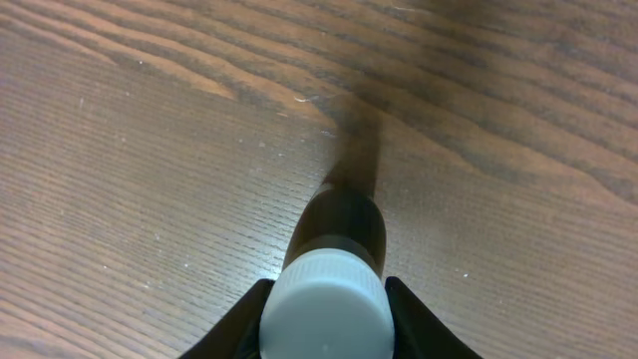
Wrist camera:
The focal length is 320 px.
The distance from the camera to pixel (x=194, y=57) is eighteen centimetres.
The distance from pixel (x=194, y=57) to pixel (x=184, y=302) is fourteen centimetres.
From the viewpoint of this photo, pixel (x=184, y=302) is nineteen centimetres away.
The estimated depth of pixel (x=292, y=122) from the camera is eighteen centimetres.
